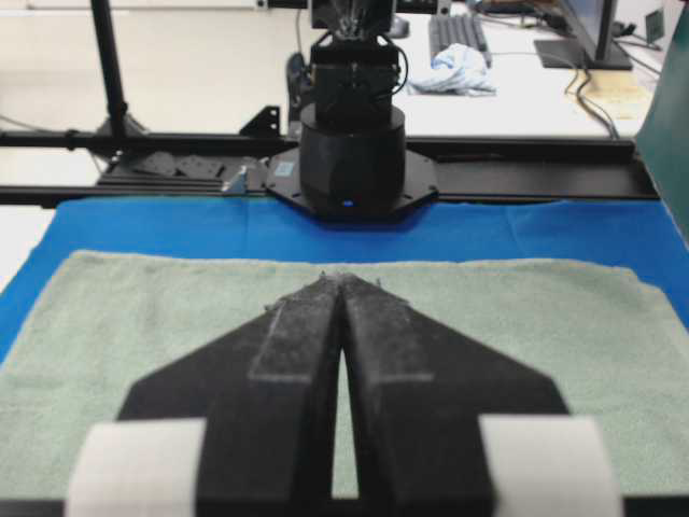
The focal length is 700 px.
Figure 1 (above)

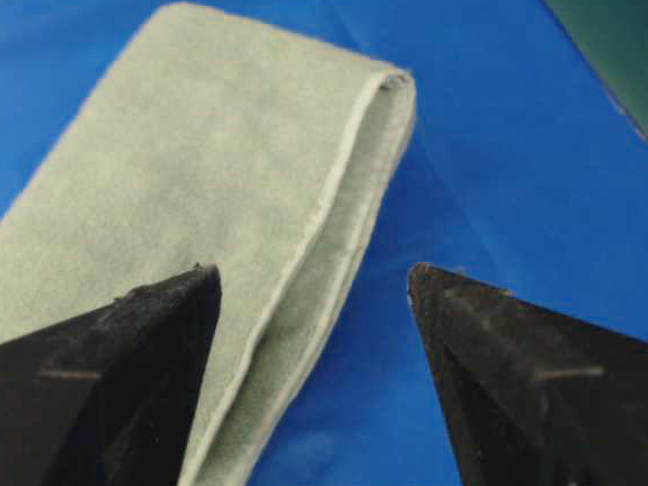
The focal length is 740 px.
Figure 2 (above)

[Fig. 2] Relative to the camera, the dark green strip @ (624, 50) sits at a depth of 0.525 metres.
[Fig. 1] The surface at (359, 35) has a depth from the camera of 0.613 metres.
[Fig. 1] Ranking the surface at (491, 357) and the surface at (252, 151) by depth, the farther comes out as the surface at (252, 151).
